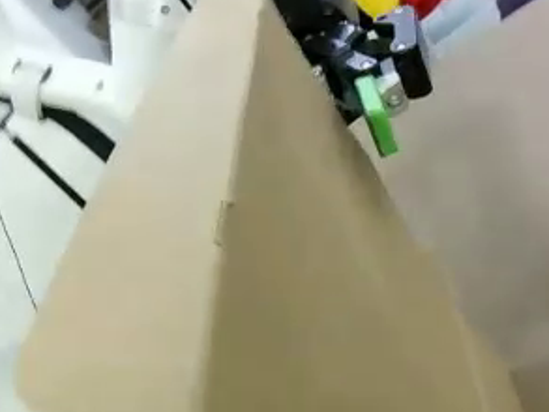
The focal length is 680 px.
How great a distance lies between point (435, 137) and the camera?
2.154 ft

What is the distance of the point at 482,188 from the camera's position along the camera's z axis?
543 millimetres

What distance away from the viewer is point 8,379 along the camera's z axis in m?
0.762

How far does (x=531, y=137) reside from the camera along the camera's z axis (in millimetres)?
545
